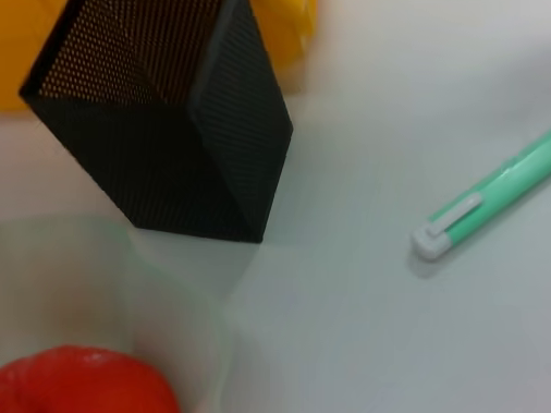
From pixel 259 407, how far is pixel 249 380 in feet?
0.043

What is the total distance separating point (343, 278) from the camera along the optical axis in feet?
1.075

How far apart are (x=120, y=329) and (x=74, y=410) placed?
6.3cm

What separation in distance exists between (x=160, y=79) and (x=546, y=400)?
0.781ft

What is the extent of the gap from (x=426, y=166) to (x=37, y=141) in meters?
0.244

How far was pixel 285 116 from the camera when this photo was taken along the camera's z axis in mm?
361

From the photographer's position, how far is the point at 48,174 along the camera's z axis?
1.339 feet

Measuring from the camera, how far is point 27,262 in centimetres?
31.9

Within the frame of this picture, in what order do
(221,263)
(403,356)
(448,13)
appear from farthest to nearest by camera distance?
(448,13) → (221,263) → (403,356)

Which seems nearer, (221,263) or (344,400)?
(344,400)

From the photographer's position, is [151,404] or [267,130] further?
[267,130]

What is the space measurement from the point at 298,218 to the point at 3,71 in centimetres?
19.0

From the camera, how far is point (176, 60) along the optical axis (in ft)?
1.113

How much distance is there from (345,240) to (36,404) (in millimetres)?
165

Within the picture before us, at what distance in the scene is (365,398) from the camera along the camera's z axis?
292mm

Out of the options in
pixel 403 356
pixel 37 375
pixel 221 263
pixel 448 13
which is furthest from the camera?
pixel 448 13

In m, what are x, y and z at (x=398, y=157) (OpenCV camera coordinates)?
(0.067, -0.027, 0.364)

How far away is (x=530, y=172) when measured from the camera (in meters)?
0.329

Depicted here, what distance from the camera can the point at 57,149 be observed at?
41.9cm

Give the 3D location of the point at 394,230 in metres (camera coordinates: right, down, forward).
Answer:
(0.061, 0.012, 0.338)

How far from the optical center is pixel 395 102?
38.7 centimetres

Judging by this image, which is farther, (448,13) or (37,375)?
(448,13)

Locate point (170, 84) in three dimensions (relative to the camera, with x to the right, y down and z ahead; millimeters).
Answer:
(-56, -65, 352)
